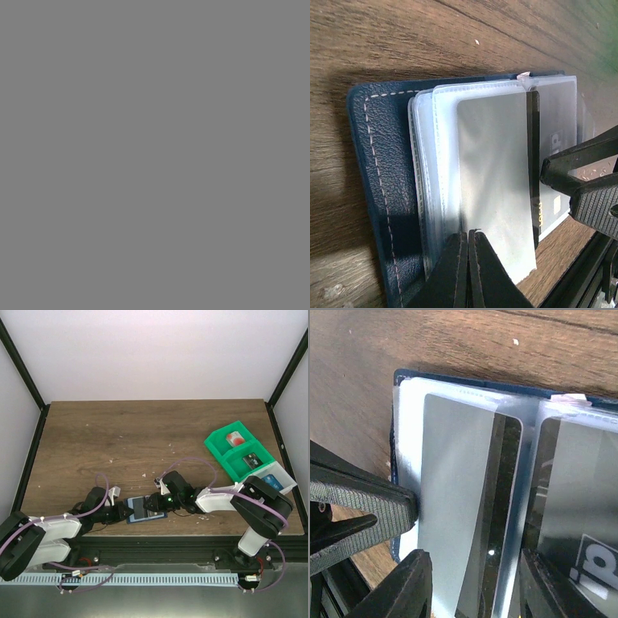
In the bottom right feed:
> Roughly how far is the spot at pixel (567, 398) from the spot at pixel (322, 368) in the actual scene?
about 20.9 cm
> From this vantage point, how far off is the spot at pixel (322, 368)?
about 23.9 cm
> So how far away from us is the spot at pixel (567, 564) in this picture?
about 8.7 cm
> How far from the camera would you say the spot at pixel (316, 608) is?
about 28.5 cm
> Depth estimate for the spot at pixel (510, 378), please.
about 11.0 cm
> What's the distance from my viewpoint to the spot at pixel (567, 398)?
about 9.3 cm
